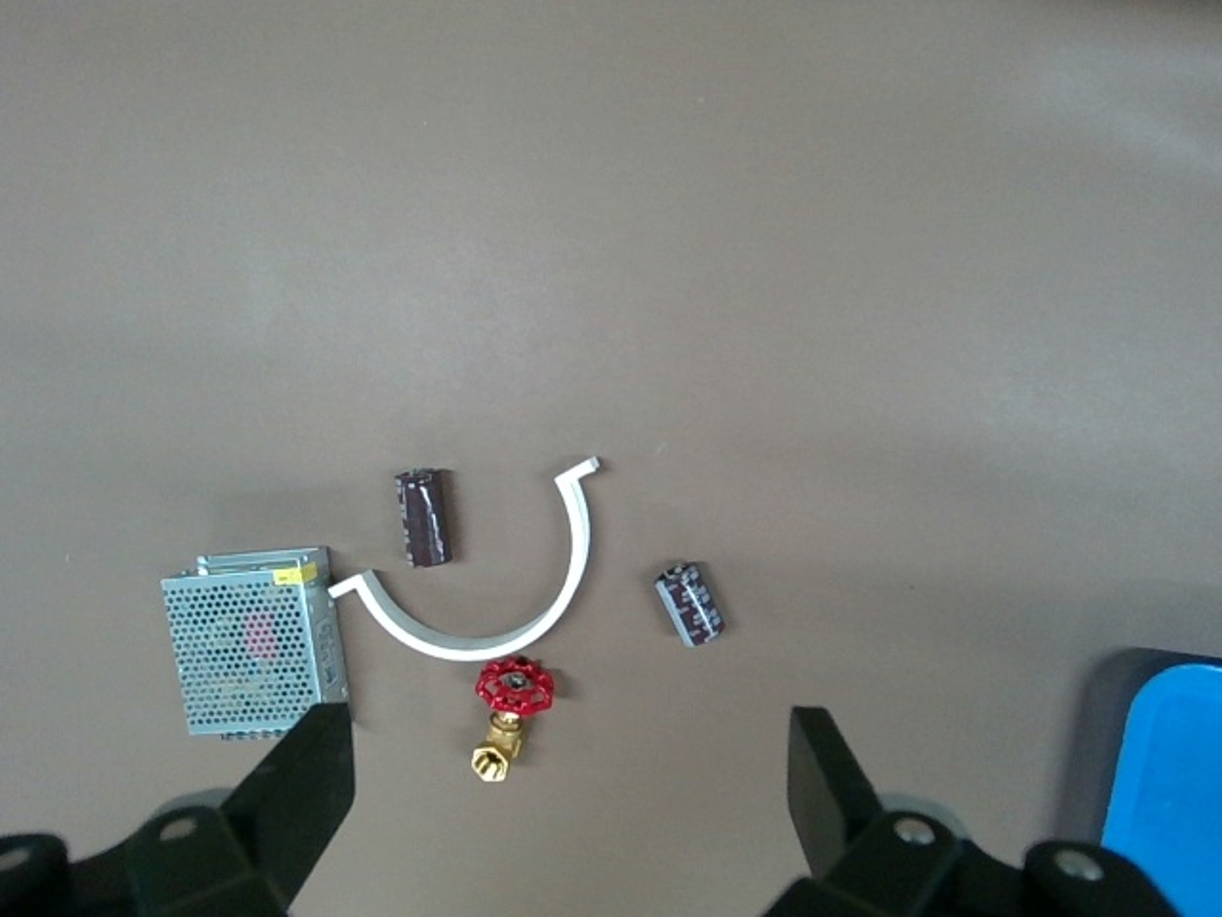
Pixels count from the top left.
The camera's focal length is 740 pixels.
Q1. After turning the picture upside down, would the red valve end up nearer the bottom edge than the dark maroon capacitor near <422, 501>?
A1. no

Q2. If an opening were sized for the perforated metal box near <252, 616> but the red valve needed to pass through, would it be too wide or too narrow?
A2. too wide

Q3. Compared with the red valve, is the perforated metal box near <252, 616> the object that calls for a narrower grip from the robot hand?
A3. no

